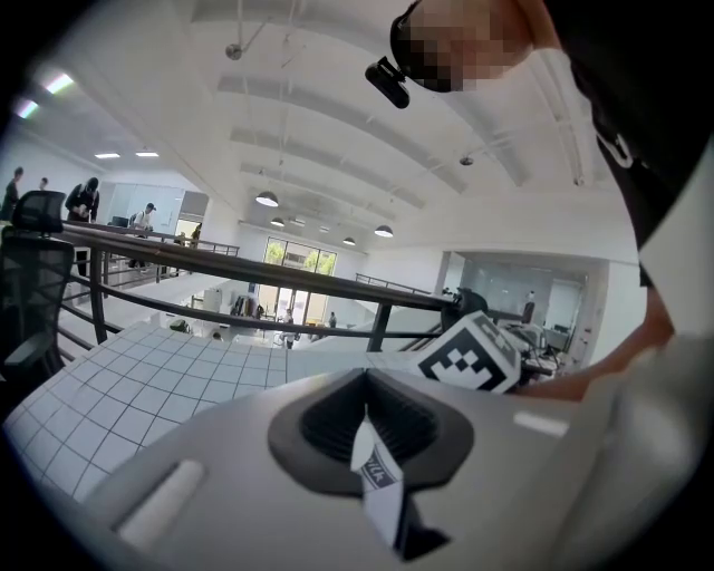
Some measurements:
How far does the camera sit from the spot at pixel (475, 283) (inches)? Estimated at 180.2 in.
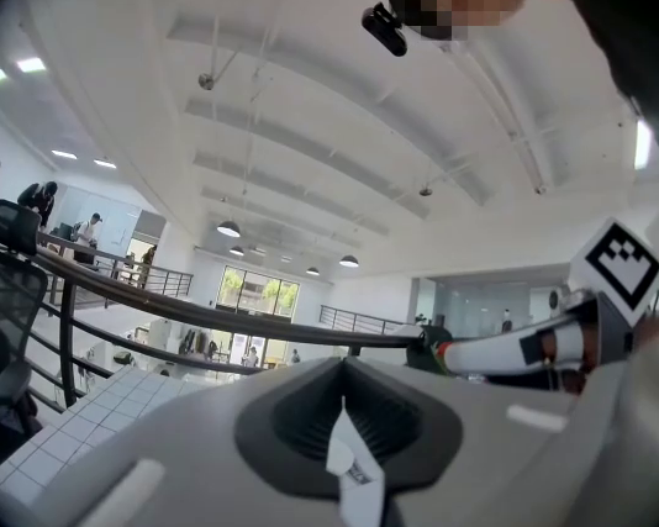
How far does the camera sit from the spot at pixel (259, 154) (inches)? Estimated at 137.9 in.
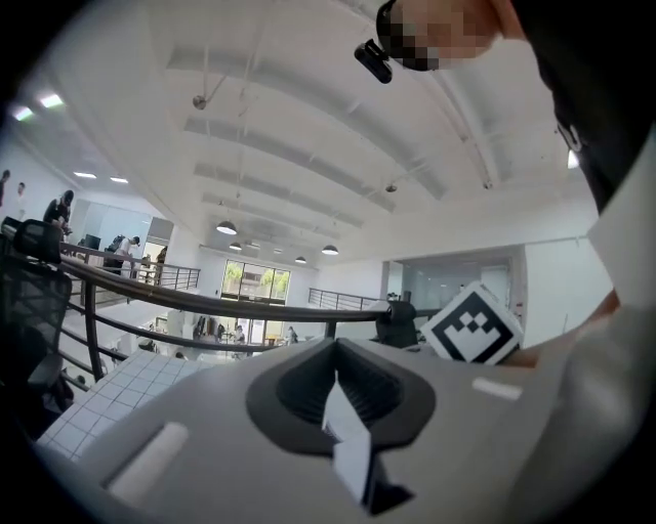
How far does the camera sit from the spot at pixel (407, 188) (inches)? Estimated at 134.1 in.
